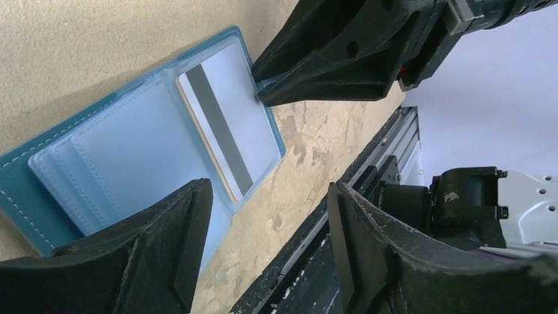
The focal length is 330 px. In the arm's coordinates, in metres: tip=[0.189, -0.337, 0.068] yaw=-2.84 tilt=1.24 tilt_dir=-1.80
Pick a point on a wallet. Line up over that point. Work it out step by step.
Wallet: at (182, 128)
Spot straight below the gripper: (182, 184)
Error right in the image ≈ -0.012 m
Error up in the image ≈ 0.029 m
Image right, in the arm's axes = (cos(yaw), sin(yaw)) = (cos(-2.84), sin(-2.84)) = (-0.955, -0.297)
Image up, in the arm's axes = (-sin(yaw), cos(yaw)) = (0.297, -0.955)
Move = error right × image right + error up × image up = -0.012 × (-0.955, -0.297) + 0.029 × (0.297, -0.955) = (0.020, -0.024) m
Target = tip + move = (0.189, -0.337) + (0.020, -0.024) = (0.209, -0.361) m
Distance to move = √(0.020² + (-0.024)²) = 0.031 m
Lined up before the move (within 0.02 m)? 0.031 ≥ 0.02, so no
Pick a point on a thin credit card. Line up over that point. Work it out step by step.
Thin credit card: at (216, 85)
Spot straight below the gripper: (182, 184)
Error right in the image ≈ 0.011 m
Error up in the image ≈ 0.056 m
Image right, in the arm's axes = (cos(yaw), sin(yaw)) = (cos(-2.84), sin(-2.84)) = (-0.955, -0.297)
Image up, in the arm's axes = (-sin(yaw), cos(yaw)) = (0.297, -0.955)
Move = error right × image right + error up × image up = 0.011 × (-0.955, -0.297) + 0.056 × (0.297, -0.955) = (0.006, -0.057) m
Target = tip + move = (0.189, -0.337) + (0.006, -0.057) = (0.195, -0.394) m
Distance to move = √(0.006² + (-0.057)²) = 0.057 m
Lined up before the move (within 0.02 m)? 0.057 ≥ 0.02, so no
